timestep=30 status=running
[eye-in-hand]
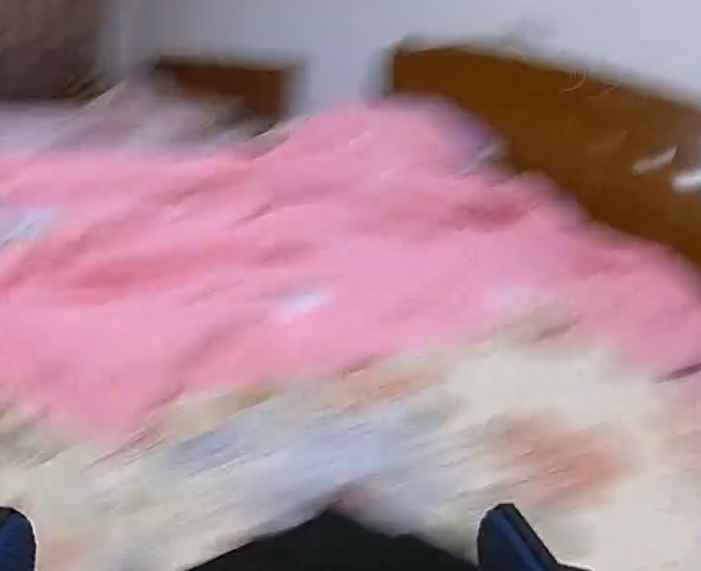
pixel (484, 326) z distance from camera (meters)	0.68
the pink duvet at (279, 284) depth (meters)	0.68
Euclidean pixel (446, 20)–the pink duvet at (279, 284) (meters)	1.82
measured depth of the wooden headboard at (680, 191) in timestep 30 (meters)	1.49
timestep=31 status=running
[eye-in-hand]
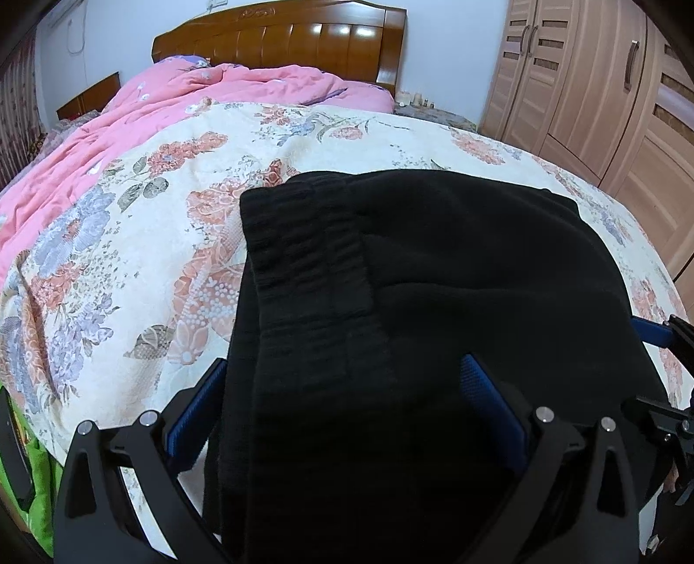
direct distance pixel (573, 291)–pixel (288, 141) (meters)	0.32
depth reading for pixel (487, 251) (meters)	0.12
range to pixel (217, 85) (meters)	0.80
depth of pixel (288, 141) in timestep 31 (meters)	0.30
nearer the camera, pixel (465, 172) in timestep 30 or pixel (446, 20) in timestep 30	pixel (465, 172) in timestep 30
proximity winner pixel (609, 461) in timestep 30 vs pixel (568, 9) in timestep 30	pixel (609, 461) in timestep 30
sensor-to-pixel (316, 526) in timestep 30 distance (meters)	0.27
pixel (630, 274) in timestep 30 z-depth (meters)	1.27
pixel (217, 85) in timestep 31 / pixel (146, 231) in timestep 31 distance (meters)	1.05
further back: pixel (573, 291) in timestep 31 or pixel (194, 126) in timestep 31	pixel (194, 126) in timestep 31
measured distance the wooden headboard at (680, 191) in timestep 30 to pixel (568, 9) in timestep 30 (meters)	0.75
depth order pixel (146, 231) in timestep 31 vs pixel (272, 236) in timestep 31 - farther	pixel (146, 231) in timestep 31
